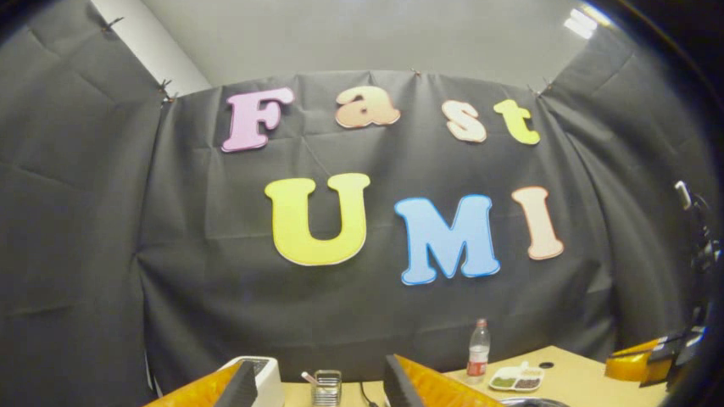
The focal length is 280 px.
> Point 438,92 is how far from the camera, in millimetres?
Roughly 1204 mm from the viewpoint.
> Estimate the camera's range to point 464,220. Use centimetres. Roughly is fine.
The camera is 96 cm from point 464,220.
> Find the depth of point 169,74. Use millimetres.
Around 1616 mm.
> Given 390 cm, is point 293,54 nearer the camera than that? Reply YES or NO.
YES.
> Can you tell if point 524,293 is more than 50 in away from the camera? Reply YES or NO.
NO.
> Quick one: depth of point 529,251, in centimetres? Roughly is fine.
93 cm, roughly.
